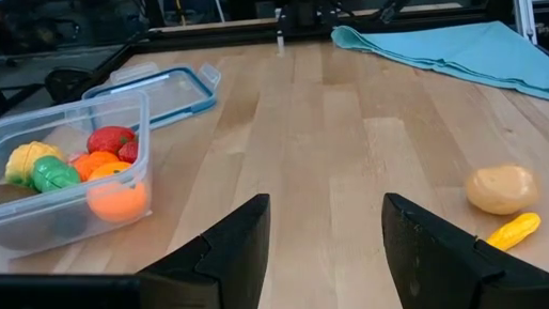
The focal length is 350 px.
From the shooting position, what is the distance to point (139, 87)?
0.567 meters

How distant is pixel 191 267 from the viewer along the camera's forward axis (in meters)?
0.063

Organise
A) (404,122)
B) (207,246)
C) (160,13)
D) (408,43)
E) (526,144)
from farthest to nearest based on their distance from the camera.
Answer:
(160,13) > (408,43) > (404,122) > (526,144) > (207,246)

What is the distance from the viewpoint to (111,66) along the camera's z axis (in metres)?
0.650

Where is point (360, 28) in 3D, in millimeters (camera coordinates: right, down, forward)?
(164, -240, 647)

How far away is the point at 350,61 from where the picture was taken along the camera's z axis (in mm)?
569

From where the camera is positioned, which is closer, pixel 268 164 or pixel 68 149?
pixel 268 164

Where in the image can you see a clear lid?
(166, 90)

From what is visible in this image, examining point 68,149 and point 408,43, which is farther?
point 408,43

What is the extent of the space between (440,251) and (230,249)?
0.042m

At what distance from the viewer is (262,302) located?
247 millimetres

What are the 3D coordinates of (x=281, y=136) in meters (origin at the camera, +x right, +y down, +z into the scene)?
(0.009, -0.022, 0.416)

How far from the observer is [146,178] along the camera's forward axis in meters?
0.313

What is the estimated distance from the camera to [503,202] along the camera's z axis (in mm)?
263

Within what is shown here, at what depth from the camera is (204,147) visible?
0.417m

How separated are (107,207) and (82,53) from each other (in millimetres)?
3660

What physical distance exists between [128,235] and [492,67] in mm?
507

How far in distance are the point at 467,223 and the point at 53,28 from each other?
4059 mm
